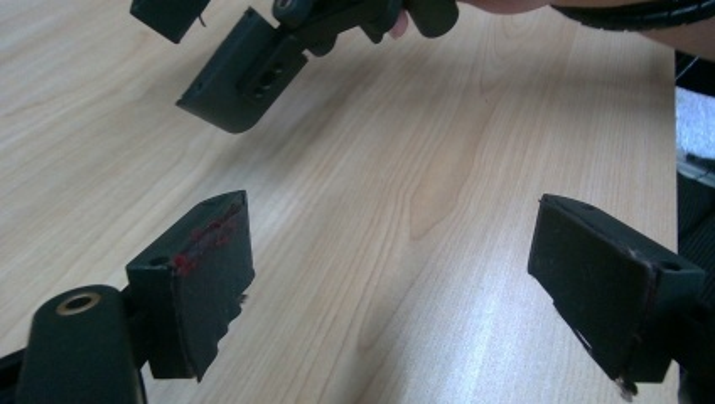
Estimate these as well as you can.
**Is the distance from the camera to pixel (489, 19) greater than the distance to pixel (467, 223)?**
yes

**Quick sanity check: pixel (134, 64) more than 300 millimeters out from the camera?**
no

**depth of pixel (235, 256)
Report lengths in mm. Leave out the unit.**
89

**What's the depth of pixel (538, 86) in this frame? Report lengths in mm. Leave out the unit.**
257

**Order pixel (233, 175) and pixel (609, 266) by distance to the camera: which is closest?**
pixel (609, 266)

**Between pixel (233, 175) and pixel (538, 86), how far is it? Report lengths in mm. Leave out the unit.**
215

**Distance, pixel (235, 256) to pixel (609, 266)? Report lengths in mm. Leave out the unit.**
82

